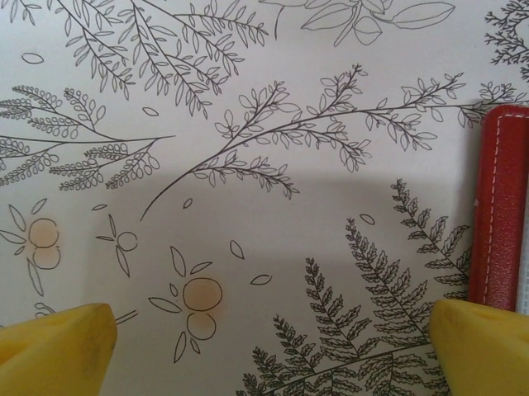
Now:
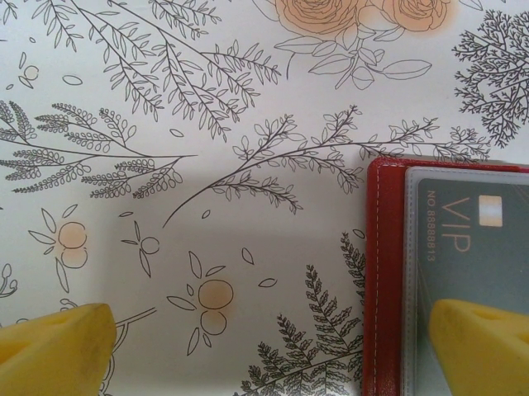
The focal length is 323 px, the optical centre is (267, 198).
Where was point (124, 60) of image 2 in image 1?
[88, 31]
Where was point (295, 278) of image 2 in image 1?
[293, 273]
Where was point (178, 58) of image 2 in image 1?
[149, 23]
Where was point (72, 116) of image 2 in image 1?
[35, 100]
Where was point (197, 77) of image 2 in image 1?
[171, 45]
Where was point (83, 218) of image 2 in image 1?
[54, 213]
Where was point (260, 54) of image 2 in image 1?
[243, 12]
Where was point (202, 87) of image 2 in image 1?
[177, 56]
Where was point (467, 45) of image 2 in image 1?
out of view
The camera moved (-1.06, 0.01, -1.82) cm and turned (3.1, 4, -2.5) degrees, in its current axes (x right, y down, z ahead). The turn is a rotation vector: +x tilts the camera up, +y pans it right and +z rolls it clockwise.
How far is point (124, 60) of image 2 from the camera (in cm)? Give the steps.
In image 1: (88, 31)
Lens distortion: small
Corrected for the turn = (88, 31) rotated by (-3.1, -4, 2.5) degrees = (70, 38)
Shift in x = 70 - 124 = -54 px
Pixels from centre = 70 - 267 = -197 px
Depth = (focal length · move right - pixels from centre · move ahead) / shift = (323 · (-1.06) - (-197) · (-1.82)) / (-54) = (-342.38 - 358.54) / (-54) = -700.92 / (-54) = 13.0 cm
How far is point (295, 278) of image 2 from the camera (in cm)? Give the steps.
In image 1: (293, 273)
Lens distortion: small
Corrected for the turn = (293, 273) rotated by (-3.1, -4, 2.5) degrees = (267, 292)
Shift in x = 267 - 295 = -28 px
Pixels from centre = 267 - 267 = 0 px
Depth = (focal length · move right - pixels from centre · move ahead) / shift = (323 · (-1.06) - 0 · (-1.82)) / (-28) = (-342.38 - 0) / (-28) = -342.38 / (-28) = 12.2 cm
